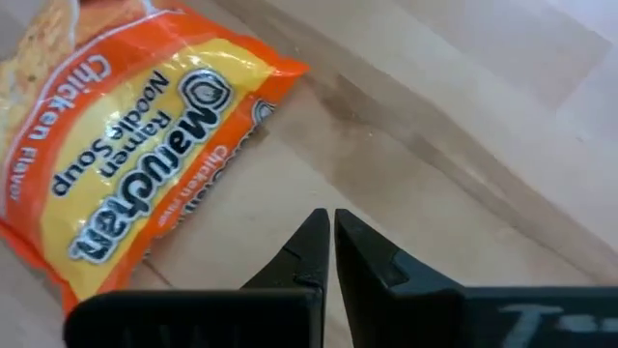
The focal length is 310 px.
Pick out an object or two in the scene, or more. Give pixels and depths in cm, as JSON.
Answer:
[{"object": "packet", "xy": [146, 145], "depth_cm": 12.8}]

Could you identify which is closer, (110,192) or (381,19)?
(110,192)

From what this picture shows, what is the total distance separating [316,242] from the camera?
80mm

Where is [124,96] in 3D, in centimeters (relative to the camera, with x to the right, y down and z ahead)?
(-7.5, -3.1, 12.9)

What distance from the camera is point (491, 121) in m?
0.144

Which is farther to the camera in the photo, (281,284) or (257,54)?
(257,54)

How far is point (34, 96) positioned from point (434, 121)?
0.573 ft

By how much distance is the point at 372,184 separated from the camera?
14.7 centimetres

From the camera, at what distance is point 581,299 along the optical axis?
0.036m

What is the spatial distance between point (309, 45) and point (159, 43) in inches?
2.70

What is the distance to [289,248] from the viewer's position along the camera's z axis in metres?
0.076

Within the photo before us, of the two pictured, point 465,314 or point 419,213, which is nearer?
point 465,314

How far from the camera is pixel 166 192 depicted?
0.424 ft

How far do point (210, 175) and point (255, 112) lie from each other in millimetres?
34

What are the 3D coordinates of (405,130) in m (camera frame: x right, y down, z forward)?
(0.045, -0.020, 0.148)

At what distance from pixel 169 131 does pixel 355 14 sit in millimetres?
105

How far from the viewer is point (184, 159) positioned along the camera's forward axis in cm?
13.1

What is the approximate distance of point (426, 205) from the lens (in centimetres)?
14.3
